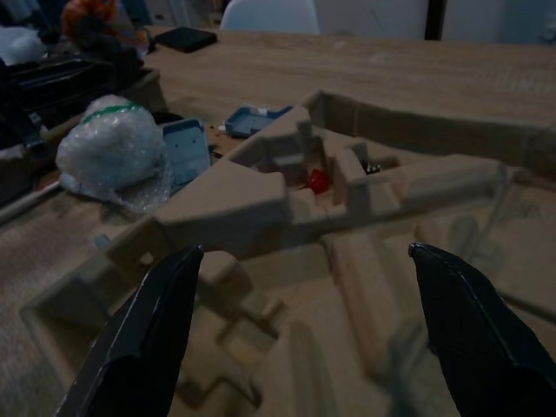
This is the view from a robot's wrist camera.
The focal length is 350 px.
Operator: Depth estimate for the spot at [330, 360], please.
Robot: Maybe 15.7 centimetres.
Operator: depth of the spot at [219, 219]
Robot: Roughly 22.2 centimetres.
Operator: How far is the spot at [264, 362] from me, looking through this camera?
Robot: It's about 15.8 centimetres away.
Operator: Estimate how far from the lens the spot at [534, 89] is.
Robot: Close to 36.9 centimetres.
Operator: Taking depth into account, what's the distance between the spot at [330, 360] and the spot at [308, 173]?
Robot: I get 16.9 centimetres.
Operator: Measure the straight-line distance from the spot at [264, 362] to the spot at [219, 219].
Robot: Straight line: 9.4 centimetres.
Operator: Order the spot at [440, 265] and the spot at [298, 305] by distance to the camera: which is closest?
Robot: That would be the spot at [440, 265].
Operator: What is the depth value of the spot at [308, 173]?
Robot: Maybe 29.6 centimetres.
